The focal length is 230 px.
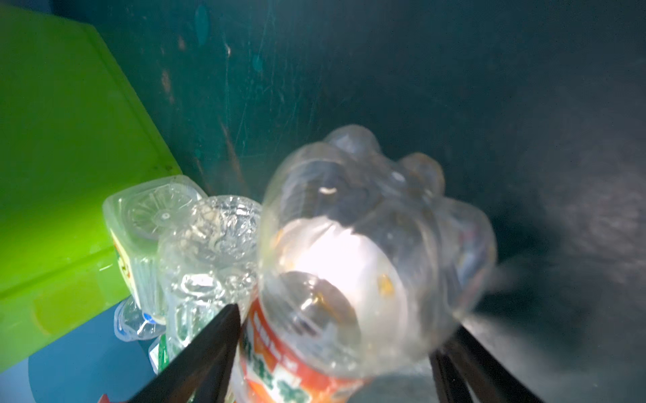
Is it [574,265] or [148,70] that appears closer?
[574,265]

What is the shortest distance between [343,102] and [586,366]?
11.9 centimetres

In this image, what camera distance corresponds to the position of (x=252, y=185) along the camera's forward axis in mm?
152

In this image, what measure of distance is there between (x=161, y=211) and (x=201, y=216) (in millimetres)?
57

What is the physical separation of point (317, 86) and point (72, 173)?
182 millimetres

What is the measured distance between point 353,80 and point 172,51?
0.151m

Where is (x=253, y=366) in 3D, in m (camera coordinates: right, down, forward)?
(-0.025, 0.061, 0.081)

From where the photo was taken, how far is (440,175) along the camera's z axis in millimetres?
83

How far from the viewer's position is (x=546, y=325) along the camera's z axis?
0.077 meters

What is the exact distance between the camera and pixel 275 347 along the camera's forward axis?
75mm

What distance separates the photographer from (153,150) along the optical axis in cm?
19.9

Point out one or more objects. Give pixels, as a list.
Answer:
- orange label [349, 261]

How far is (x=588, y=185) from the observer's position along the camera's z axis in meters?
0.063

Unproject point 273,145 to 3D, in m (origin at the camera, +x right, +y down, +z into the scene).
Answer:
(-0.029, -0.021, 0.130)

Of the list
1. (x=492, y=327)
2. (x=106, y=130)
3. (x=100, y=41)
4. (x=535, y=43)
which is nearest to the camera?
(x=535, y=43)

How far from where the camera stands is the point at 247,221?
130 mm

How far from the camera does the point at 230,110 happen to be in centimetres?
14.4

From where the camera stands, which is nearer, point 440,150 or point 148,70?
point 440,150
